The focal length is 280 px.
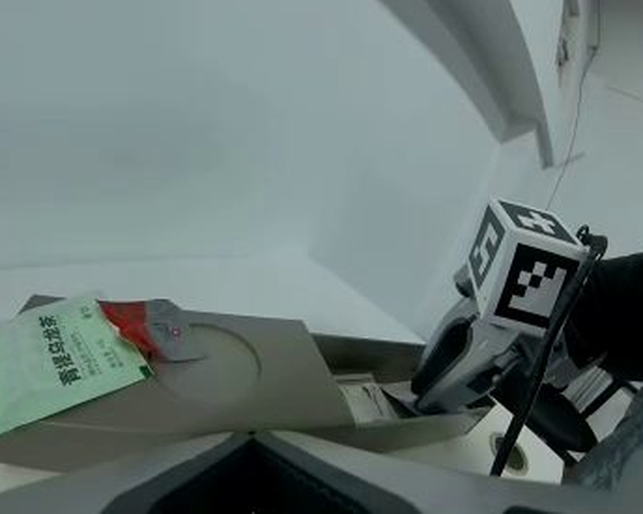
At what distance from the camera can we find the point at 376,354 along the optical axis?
0.32 meters

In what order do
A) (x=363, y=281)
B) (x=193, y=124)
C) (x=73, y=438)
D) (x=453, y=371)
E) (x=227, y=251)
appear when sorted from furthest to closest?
(x=363, y=281) > (x=227, y=251) > (x=193, y=124) > (x=453, y=371) > (x=73, y=438)

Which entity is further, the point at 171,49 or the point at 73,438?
the point at 171,49

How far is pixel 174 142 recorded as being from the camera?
1.173 ft

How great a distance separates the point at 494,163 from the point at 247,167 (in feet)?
3.86

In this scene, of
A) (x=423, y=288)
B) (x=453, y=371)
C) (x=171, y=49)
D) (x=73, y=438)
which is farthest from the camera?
(x=423, y=288)

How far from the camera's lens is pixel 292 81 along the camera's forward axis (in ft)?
1.46

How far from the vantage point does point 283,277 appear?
50.2cm

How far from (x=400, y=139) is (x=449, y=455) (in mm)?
665

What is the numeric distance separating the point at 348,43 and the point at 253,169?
302 mm

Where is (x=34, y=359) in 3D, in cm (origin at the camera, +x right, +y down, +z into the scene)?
(-15.5, 5.3, 9.7)

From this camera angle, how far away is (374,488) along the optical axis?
61 millimetres

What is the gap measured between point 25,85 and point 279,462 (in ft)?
1.44

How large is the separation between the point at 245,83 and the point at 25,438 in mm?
484

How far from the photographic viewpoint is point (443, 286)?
4.735ft

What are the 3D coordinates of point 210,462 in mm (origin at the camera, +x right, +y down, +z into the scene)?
(-31, 62, 66)

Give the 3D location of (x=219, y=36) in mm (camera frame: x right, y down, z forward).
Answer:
(-124, -318, 335)

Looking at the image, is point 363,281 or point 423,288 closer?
point 363,281

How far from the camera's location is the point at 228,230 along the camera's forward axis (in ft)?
1.58

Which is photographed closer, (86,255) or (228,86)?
(86,255)

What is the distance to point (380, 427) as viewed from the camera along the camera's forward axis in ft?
0.64

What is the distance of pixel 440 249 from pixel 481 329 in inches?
40.03

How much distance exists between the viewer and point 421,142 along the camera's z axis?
76.6 cm
